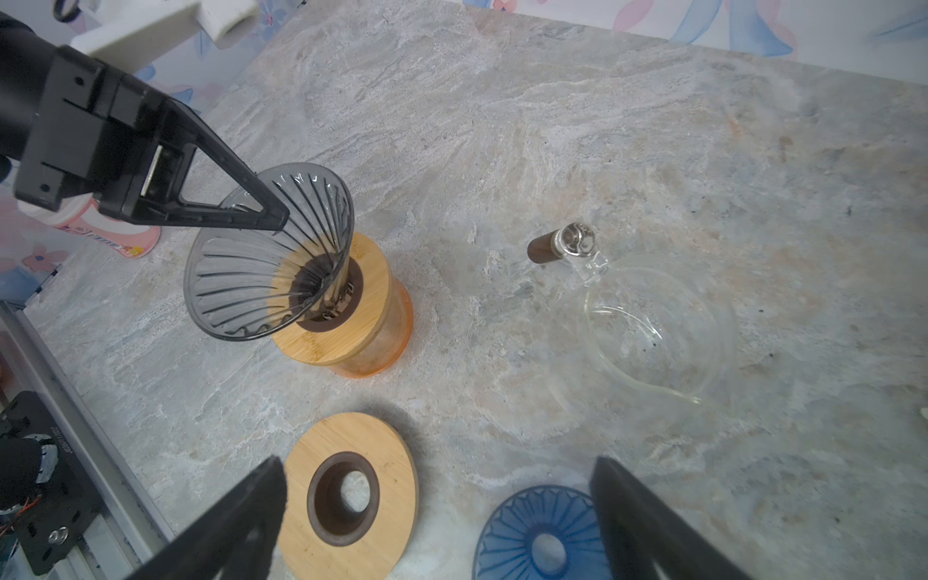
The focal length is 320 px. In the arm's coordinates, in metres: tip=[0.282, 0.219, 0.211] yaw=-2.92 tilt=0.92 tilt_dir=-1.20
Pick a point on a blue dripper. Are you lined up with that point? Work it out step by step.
Blue dripper: pixel (542, 542)
Spot straight below the gripper: (482, 458)
Offset right in the image ≈ 0.041 m
Offset up in the image ≈ -0.053 m
Image right, in the arm's axes = (cos(yaw), sin(yaw)) = (cos(-2.92), sin(-2.92)) = (-0.976, -0.220)
Image up, in the arm's axes = (-sin(yaw), cos(yaw)) = (0.220, -0.976)
Move = offset right · image right + offset up · image up = 0.041 · (-0.976, -0.220) + (-0.053) · (0.220, -0.976) = (-0.052, 0.043) m
New position = tip + move = (0.282, 0.219) + (-0.052, 0.043) = (0.230, 0.262) m
Length of the move = √((-0.052)² + 0.043²) = 0.067 m
Lined up (within 0.02 m)? 0.067 ≥ 0.02, so no
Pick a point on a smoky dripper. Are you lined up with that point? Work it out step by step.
Smoky dripper: pixel (235, 281)
Spot straight below the gripper: (482, 458)
Offset right in the image ≈ -0.146 m
Offset up in the image ≈ 0.102 m
Image right, in the arm's axes = (cos(yaw), sin(yaw)) = (cos(-2.92), sin(-2.92)) = (-0.976, -0.220)
Image up, in the arm's axes = (-sin(yaw), cos(yaw)) = (0.220, -0.976)
Move = offset right · image right + offset up · image up = -0.146 · (-0.976, -0.220) + 0.102 · (0.220, -0.976) = (0.165, -0.067) m
New position = tip + move = (0.282, 0.219) + (0.165, -0.067) = (0.447, 0.152) m
Length of the move = √(0.165² + (-0.067)²) = 0.178 m
Lined up (within 0.02 m)? 0.178 ≥ 0.02, so no
